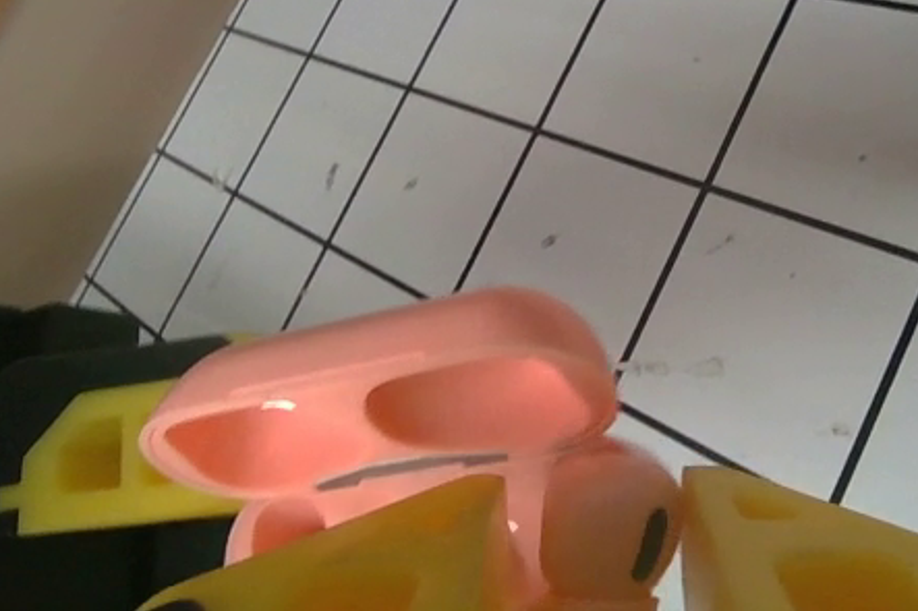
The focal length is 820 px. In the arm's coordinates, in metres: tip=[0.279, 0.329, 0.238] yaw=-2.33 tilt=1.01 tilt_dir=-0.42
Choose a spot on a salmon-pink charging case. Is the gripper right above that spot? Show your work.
Salmon-pink charging case: at (322, 423)
Spot straight below the gripper: (591, 515)
Offset right in the picture ≈ -0.028 m
Offset up in the picture ≈ 0.011 m
Picture right, in the arm's axes = (cos(yaw), sin(yaw)) = (cos(-2.33), sin(-2.33)) = (-0.688, -0.725)
Picture up, in the arm's axes = (-sin(yaw), cos(yaw)) = (0.725, -0.688)
Move = offset right × picture right + offset up × picture up = -0.028 × (-0.688, -0.725) + 0.011 × (0.725, -0.688) = (0.027, 0.013) m
New position = tip + move = (0.279, 0.329) + (0.027, 0.013) = (0.306, 0.342) m
Length of the move = √(0.027² + 0.013²) = 0.030 m
Lined up (within 0.02 m)? 0.030 ≥ 0.02, so no
